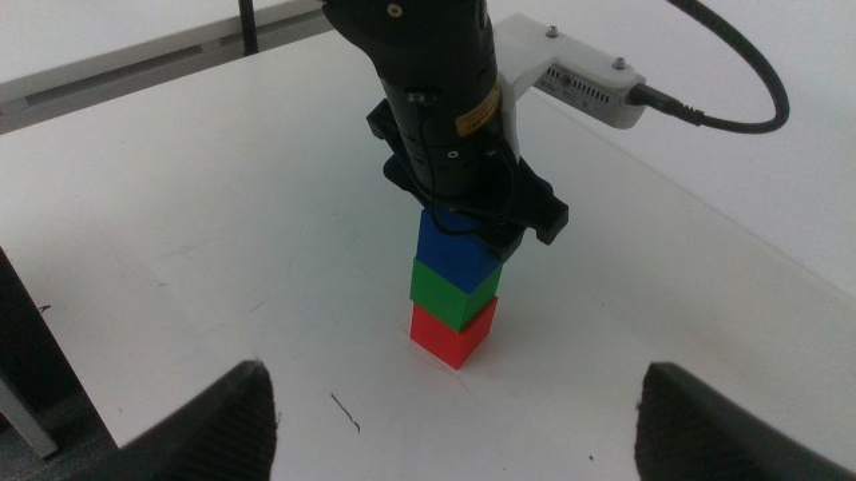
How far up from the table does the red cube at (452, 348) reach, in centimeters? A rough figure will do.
Roughly 5 cm
